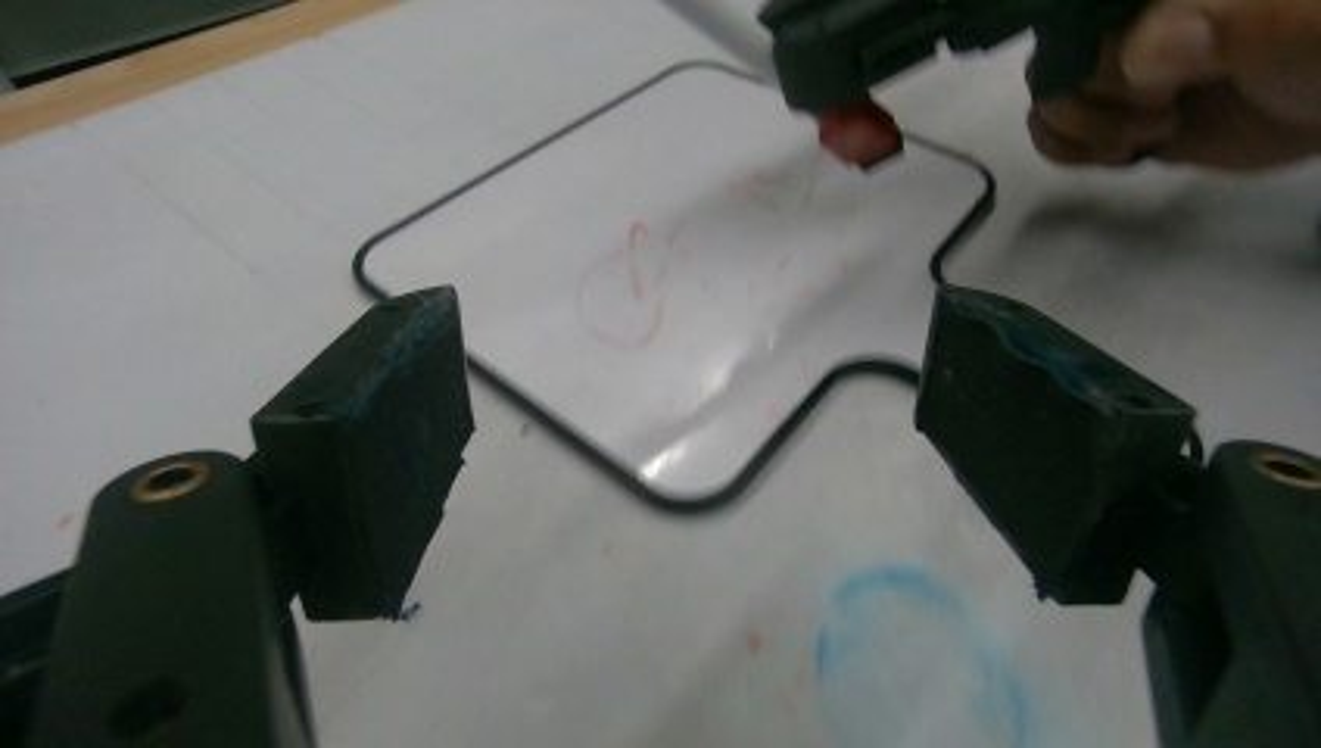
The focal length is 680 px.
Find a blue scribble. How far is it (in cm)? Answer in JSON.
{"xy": [920, 684], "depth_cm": 14.9}
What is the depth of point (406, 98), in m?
0.313
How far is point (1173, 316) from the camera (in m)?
0.225
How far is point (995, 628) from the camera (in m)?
0.157
